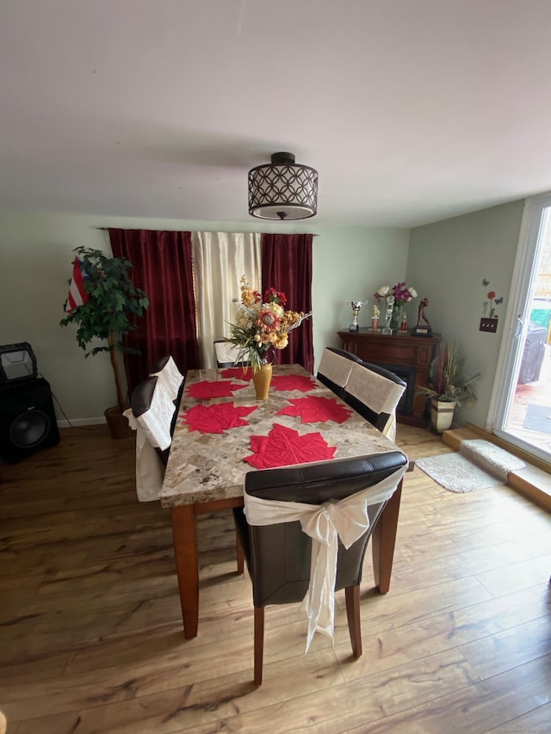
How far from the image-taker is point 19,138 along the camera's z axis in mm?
1427

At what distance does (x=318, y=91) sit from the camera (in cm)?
109

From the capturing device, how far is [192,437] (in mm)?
1510

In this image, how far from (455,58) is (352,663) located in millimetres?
2218

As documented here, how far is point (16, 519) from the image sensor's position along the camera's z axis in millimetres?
2057

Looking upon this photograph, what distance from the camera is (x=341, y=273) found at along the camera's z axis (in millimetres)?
3713

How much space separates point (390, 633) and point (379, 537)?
388mm

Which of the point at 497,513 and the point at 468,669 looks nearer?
the point at 468,669

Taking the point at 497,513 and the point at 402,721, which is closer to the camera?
the point at 402,721

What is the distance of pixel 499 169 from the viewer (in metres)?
1.86

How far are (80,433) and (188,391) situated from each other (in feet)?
6.29

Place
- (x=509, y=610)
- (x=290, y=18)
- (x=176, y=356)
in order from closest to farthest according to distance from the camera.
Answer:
(x=290, y=18) → (x=509, y=610) → (x=176, y=356)

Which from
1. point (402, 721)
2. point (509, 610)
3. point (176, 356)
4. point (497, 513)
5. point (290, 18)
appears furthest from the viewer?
point (176, 356)

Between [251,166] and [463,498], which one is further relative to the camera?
[463,498]

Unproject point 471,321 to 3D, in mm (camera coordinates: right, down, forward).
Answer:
(1967, -458, 3055)

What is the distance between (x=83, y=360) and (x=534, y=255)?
14.3 feet

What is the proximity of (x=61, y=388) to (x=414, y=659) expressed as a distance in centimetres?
372

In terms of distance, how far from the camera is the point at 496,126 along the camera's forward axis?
4.41 feet

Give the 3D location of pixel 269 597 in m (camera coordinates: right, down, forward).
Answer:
(-0.02, 0.85, 1.12)

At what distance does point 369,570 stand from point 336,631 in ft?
1.34

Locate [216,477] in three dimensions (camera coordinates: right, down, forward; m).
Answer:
(-0.23, 0.43, 1.18)

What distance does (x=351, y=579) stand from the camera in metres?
1.20

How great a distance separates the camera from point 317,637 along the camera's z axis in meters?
1.37
